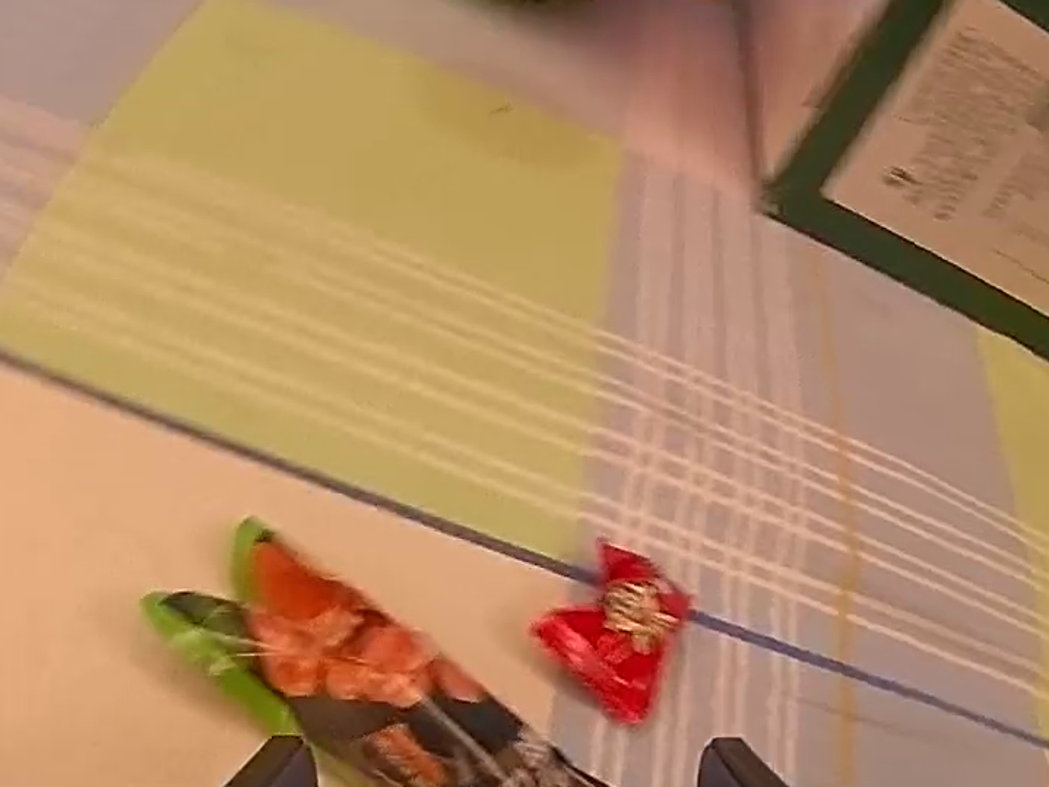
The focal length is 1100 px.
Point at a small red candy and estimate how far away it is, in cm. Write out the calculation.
Location: (615, 631)
Endpoints: (578, 683), (668, 582)
Apparent size = sqrt((668 - 578)**2 + (683 - 582)**2) = 135 px
True size ~ 2.9 cm
Distance = focal length * true size / apparent size = 1100 * 2.9 / 135 = 23.6 cm
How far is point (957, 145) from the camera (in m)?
0.34
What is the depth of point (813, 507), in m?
0.29
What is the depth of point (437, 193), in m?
0.31
